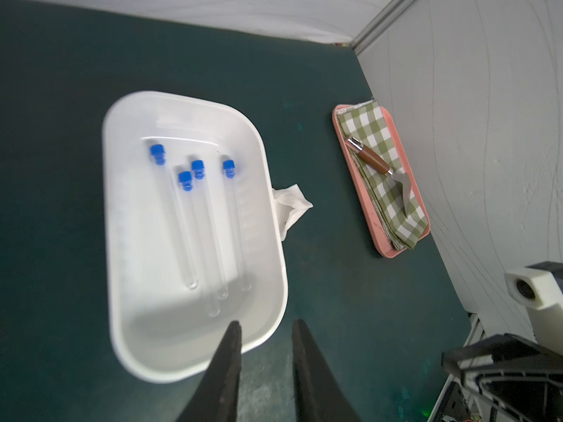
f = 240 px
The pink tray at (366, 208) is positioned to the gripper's right.
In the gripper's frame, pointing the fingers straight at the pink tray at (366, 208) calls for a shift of 18.8 centimeters to the right and 12.2 centimeters down.
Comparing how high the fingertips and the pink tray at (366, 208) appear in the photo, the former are lower.
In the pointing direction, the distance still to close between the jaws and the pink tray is 33.5 centimeters.
